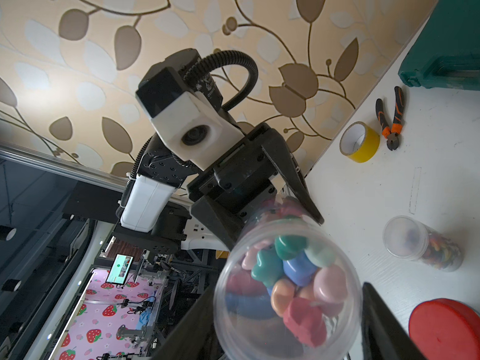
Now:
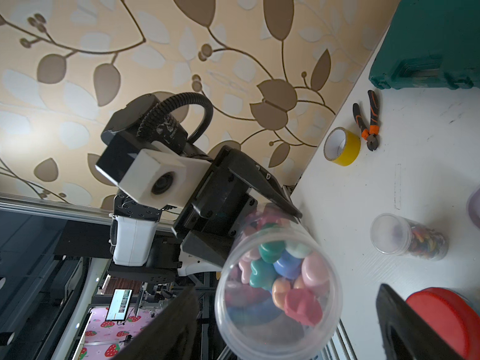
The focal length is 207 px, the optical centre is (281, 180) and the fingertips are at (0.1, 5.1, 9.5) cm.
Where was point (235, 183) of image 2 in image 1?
[262, 164]
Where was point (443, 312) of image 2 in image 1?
[456, 325]
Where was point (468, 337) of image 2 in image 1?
out of view
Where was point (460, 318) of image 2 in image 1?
[475, 334]
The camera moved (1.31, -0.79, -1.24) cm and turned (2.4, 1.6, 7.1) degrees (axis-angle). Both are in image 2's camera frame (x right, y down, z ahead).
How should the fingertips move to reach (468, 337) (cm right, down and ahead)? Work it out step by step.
In image 1: out of view, so can't triangulate
Depth by eye ≈ 19.3 cm
Right of the camera ≈ 17.5 cm
Down from the camera ≈ 13.7 cm
From the fingertips = (right, down, depth) - fingertips = (17.5, 13.7, 19.3) - (0.1, 5.1, 9.5) = (17.4, 8.6, 9.8) cm
Between the fingers? no
